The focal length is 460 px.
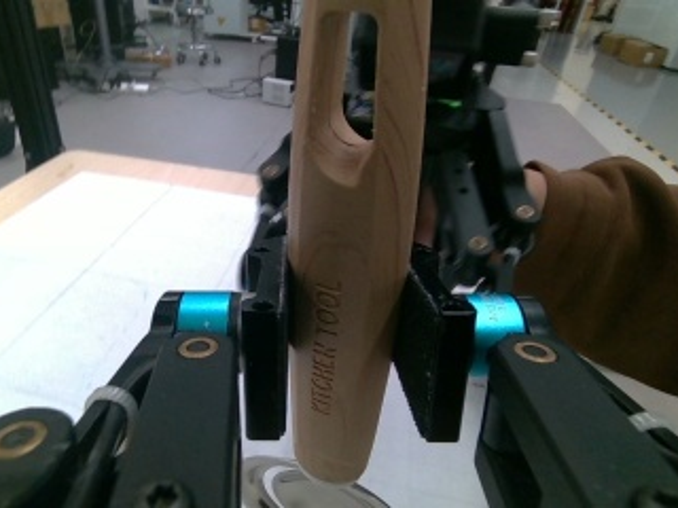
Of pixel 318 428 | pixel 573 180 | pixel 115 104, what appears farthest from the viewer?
pixel 115 104

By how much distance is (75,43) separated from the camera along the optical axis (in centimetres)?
315.8

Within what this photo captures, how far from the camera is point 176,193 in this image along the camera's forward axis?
1.815 feet

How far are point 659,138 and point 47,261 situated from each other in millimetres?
3298

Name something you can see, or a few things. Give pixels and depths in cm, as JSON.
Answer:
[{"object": "wooden handle", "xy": [352, 244], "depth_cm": 8.3}]

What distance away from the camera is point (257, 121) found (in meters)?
2.75

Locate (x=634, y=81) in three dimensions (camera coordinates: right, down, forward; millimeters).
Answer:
(2531, -1489, 4192)

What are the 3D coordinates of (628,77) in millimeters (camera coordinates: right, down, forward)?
(2534, -1562, 4285)

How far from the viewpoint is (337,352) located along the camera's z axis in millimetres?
91

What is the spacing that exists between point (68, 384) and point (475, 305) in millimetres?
319

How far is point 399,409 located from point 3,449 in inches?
12.05

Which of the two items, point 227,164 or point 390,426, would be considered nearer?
point 390,426

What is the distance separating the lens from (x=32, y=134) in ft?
3.95

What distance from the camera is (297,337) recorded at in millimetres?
93

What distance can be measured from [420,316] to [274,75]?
3.29m

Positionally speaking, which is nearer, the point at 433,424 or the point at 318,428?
the point at 433,424

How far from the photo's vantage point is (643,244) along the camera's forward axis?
258mm

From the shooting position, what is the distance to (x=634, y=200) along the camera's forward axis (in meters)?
0.26
